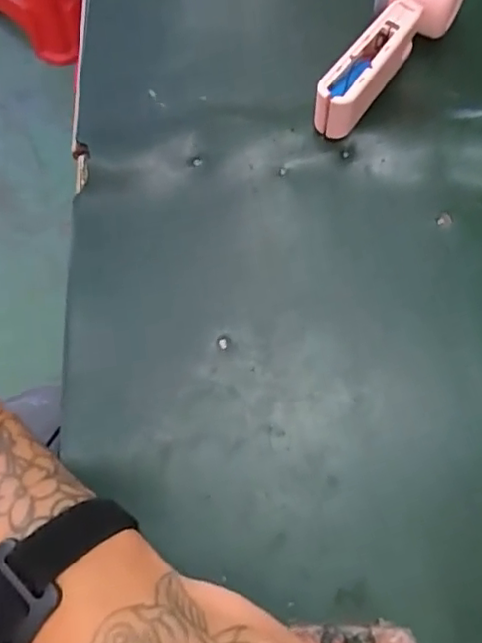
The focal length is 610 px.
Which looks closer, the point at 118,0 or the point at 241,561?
the point at 241,561

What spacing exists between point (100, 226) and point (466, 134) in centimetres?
25.5

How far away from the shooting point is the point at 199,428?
1.165 ft

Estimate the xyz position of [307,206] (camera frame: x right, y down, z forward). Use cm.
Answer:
(4.4, -7.7, 40.1)

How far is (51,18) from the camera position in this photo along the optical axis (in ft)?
3.951

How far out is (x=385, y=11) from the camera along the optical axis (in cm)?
38.9

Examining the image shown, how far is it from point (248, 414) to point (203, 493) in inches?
1.90

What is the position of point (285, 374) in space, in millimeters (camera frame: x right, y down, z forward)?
(26, 30, 366)

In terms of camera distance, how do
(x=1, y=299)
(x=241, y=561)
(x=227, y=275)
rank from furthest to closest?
1. (x=1, y=299)
2. (x=227, y=275)
3. (x=241, y=561)

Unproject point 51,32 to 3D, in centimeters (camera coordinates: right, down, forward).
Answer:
(-40.5, -61.6, 125.0)

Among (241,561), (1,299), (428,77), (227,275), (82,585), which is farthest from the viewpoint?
(1,299)

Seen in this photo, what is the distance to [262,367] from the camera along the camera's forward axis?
1.199 feet

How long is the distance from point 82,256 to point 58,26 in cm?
103.9

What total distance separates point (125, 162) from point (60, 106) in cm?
89.6

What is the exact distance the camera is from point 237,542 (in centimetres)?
33.2

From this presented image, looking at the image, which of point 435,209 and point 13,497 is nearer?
point 13,497

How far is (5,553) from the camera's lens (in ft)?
0.825

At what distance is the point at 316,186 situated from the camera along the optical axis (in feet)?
1.327

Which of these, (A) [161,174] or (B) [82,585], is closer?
(B) [82,585]

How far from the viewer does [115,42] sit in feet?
1.439

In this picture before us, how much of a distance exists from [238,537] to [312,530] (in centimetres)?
3.9

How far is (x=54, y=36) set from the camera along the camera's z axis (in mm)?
1257

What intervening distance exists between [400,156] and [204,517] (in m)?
0.258
